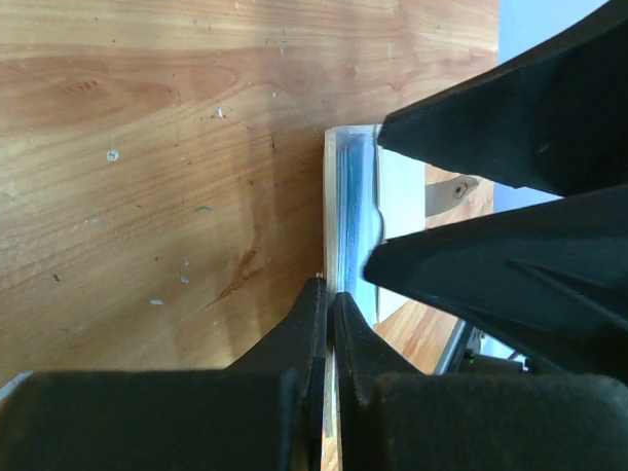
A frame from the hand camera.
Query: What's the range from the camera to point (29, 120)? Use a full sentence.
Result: Relative to the camera, point (29, 120) sits at a depth of 9.2cm.
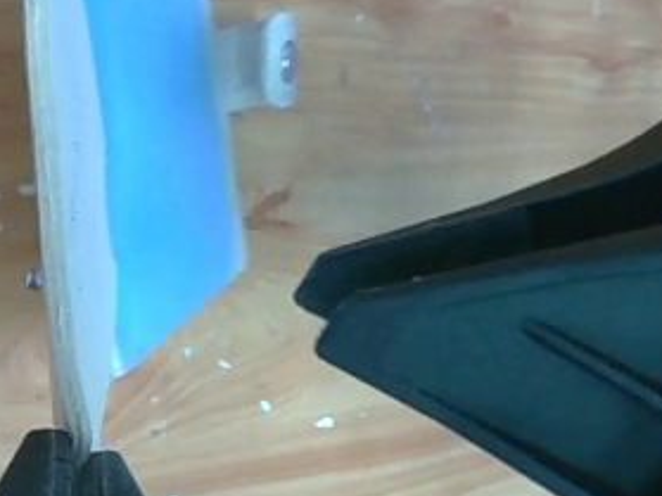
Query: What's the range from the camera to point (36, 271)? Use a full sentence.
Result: Relative to the camera, point (36, 271) sits at a depth of 24.3cm.
